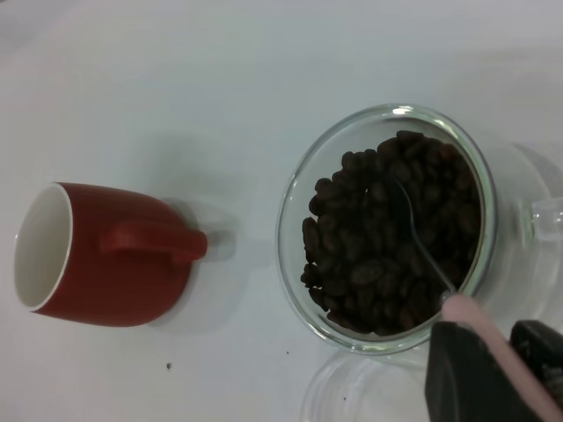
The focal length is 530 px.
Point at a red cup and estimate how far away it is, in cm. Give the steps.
Pixel: (106, 254)
Endpoints: (98, 324), (120, 190)
Apparent size = √((120 − 98)² + (324 − 190)²) = 136 px
True size ≈ 8.5 cm
Depth = focal length × true size ÷ apparent size = 530 × 8.5 ÷ 136 = 33.1 cm
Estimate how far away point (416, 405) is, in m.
0.241
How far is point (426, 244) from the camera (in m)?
0.181
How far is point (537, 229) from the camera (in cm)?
21.4
